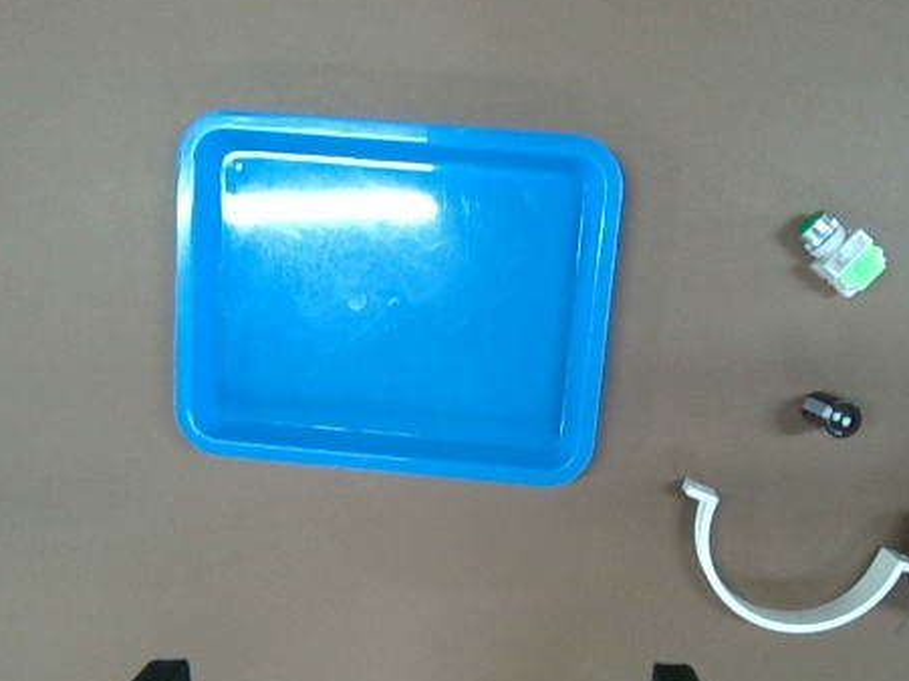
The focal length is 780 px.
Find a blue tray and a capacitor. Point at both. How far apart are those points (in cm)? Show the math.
Blue tray: pixel (394, 285), depth ≈ 62.0 cm
Capacitor: pixel (833, 414), depth ≈ 57.5 cm
Difference across the image ≈ 34.4 cm
Depth difference = 62.0 - 57.5 = 4.5 cm
Straight-line distance = √(difference across the image² + depth difference²) = √(34.4² + 4.5²) = 34.7 cm
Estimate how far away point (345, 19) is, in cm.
58.6
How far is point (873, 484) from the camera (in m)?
0.627
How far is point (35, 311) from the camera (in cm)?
64.2
